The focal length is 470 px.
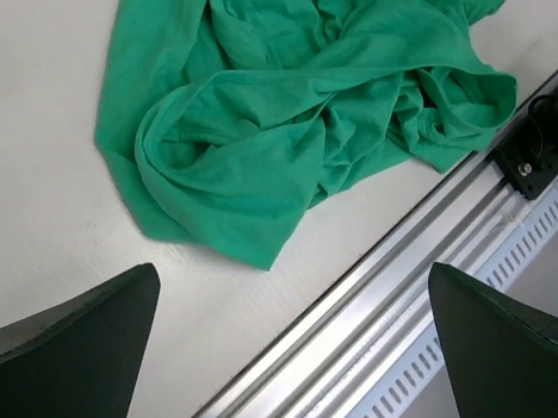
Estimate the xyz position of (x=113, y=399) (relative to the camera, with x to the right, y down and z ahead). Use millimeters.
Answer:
(-40, 47, 115)

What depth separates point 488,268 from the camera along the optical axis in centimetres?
46.2

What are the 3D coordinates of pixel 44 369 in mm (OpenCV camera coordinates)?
(-42, 29, 85)

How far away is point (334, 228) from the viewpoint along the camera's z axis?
0.41 meters

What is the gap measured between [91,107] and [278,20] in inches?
6.81

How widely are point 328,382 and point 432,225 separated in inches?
7.00

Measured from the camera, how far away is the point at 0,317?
1.057ft

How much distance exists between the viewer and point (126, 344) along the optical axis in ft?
0.41

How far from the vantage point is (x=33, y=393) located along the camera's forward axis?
0.268 ft

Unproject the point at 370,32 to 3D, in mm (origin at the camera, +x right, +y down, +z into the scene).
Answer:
(80, -154, 408)

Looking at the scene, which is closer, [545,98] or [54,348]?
[54,348]

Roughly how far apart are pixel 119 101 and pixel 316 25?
0.19 meters

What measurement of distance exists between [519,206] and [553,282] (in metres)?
0.09

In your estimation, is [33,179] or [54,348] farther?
[33,179]

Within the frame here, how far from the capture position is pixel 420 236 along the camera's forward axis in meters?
0.44

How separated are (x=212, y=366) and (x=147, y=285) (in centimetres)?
24.5

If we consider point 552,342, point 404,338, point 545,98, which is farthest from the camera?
point 545,98

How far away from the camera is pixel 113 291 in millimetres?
117

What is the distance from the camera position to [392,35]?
0.41 metres

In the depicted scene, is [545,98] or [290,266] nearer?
[290,266]

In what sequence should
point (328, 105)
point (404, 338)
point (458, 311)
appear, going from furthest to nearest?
point (404, 338)
point (328, 105)
point (458, 311)

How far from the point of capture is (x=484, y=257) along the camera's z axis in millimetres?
462

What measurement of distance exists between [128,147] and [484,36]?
1.303 ft
